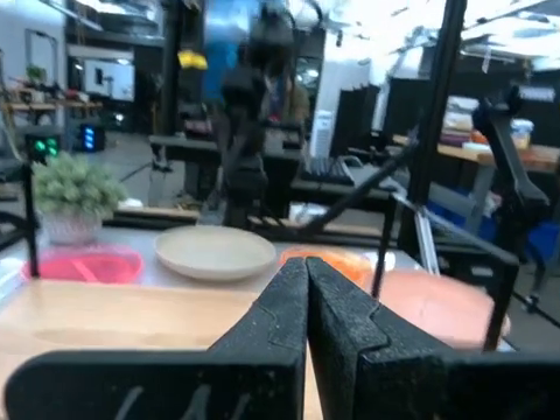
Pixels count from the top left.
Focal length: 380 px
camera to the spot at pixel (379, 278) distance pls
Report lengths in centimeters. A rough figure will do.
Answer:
46cm
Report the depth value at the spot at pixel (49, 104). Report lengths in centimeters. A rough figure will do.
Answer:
404cm
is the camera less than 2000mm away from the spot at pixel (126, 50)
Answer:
no
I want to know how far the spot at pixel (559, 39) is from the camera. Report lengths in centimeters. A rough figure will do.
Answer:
355cm
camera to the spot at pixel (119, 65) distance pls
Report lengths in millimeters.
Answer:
4226mm
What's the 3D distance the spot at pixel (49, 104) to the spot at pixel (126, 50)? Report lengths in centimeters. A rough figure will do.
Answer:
103cm
